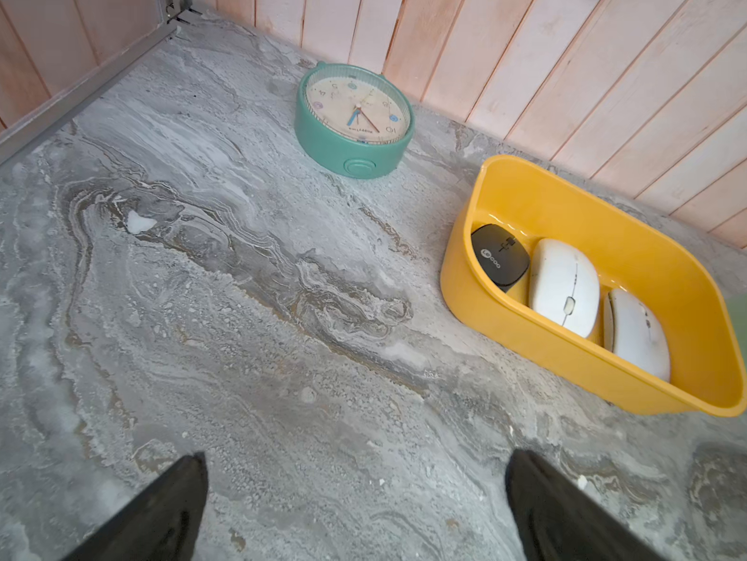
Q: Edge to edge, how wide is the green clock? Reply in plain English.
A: About 0.113 m.
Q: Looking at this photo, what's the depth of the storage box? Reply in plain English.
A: I'd say 0.317 m.
